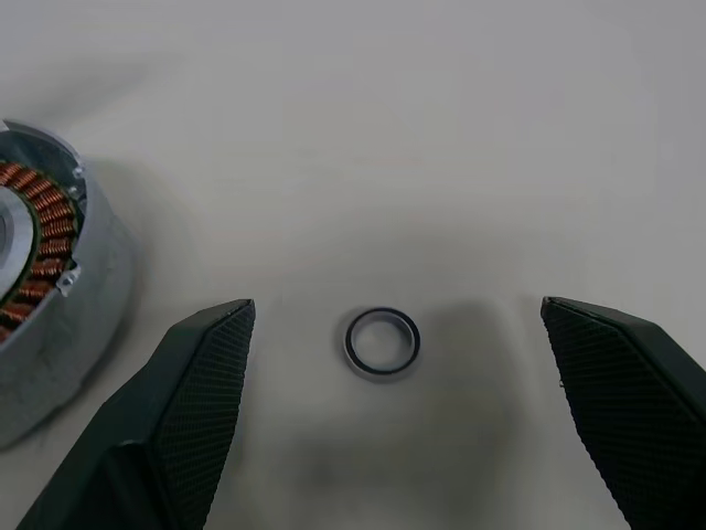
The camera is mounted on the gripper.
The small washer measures 1.8cm across.
